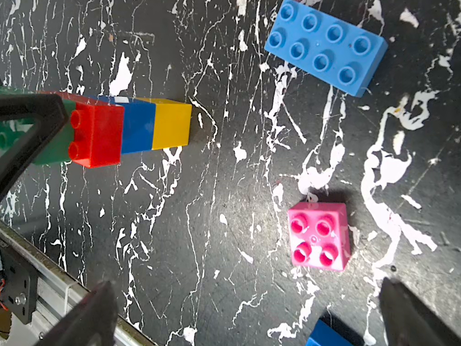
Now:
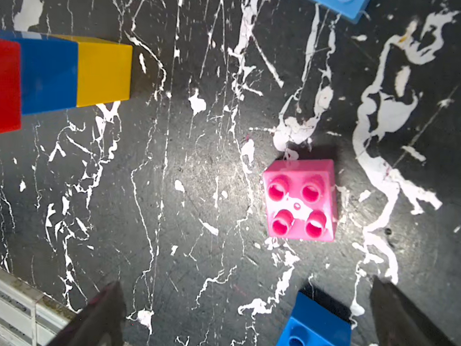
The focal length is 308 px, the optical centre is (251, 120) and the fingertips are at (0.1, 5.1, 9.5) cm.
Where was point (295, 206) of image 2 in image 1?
[312, 239]
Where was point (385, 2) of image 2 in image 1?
[382, 82]
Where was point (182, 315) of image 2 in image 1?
[220, 335]
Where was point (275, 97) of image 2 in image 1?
[300, 150]
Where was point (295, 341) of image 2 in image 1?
out of view
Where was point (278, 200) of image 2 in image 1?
[298, 233]
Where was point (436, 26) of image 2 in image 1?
[423, 101]
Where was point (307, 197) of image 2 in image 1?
[320, 232]
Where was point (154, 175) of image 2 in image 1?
[203, 209]
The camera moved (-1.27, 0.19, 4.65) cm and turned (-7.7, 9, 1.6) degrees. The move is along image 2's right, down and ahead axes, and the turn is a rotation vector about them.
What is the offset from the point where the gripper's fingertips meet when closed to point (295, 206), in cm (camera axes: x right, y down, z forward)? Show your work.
In image 1: (312, 239)
Lens distortion: small
Corrected for the turn = (312, 239) rotated by (7.7, -9, -1.6) degrees = (264, 191)
Shift in x = 264 - 295 = -31 px
Pixels from centre = 264 - 251 = 13 px
Depth = (focal length * move right - pixels from centre * move ahead) / shift = (308 * (-1.27) - 13 * 4.65) / (-31) = (-391.16 - 60.45) / (-31) = -451.61 / (-31) = 14.6 cm
Right of the camera ~ 2.1 cm
Down from the camera ~ 3.8 cm
Offset = (right, down, depth) - fingertips = (2.1, 3.8, 14.6) - (0.1, 5.1, 9.5) = (2.0, -1.3, 5.1) cm
Would the fingertips close on that exact spot? no
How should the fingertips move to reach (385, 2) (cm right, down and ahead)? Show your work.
In image 1: (382, 82)
Lens distortion: small
Corrected for the turn = (382, 82) rotated by (7.7, -9, -1.6) degrees = (329, 39)
Shift in x = 329 - 385 = -56 px
Pixels from centre = 329 - 251 = 78 px
Depth = (focal length * move right - pixels from centre * move ahead) / shift = (308 * (-1.27) - 78 * 4.65) / (-56) = (-391.16 - 362.7) / (-56) = -753.86 / (-56) = 13.5 cm
Right of the camera ~ 5.9 cm
Down from the camera ~ -4.8 cm
Offset = (right, down, depth) - fingertips = (5.9, -4.8, 13.5) - (0.1, 5.1, 9.5) = (5.8, -9.9, 4.0) cm
Would the fingertips close on that exact spot? no
